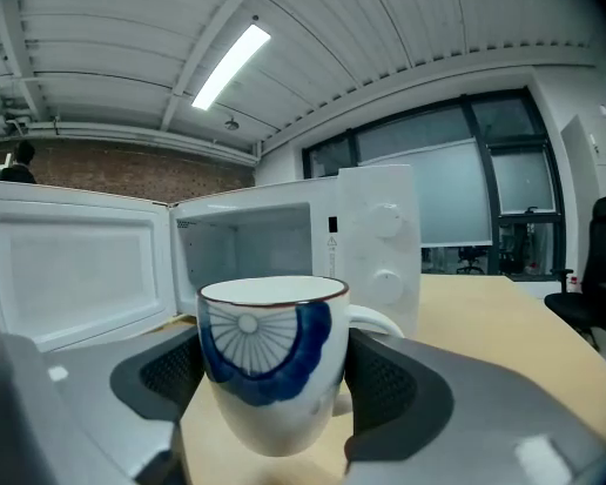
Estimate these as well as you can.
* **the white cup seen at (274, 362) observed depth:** 5cm.
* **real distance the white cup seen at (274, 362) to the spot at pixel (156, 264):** 34cm.
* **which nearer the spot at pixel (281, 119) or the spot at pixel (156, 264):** The spot at pixel (156, 264).
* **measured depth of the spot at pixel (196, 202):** 30cm.
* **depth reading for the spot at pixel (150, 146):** 196cm.
